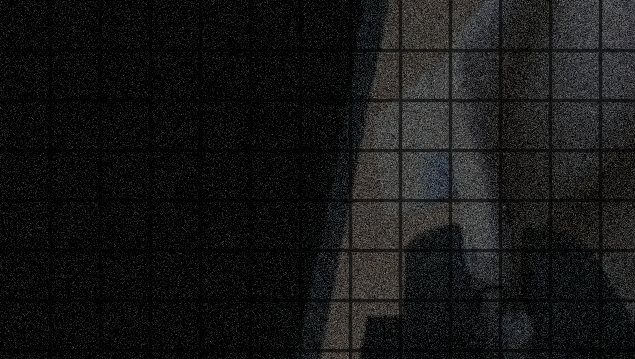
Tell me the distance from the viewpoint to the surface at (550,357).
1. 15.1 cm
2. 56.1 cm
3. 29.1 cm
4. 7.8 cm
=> 4
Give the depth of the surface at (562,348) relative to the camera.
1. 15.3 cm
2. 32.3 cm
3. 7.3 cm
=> 3
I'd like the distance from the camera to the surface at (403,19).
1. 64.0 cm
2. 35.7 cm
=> 1
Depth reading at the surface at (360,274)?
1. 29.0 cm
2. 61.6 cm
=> 2
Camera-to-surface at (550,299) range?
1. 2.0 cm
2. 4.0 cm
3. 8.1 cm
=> 3
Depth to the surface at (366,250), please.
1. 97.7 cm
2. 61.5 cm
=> 2
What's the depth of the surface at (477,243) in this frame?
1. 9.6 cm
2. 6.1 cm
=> 1
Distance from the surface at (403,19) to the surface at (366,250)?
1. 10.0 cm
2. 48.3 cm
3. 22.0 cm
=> 3
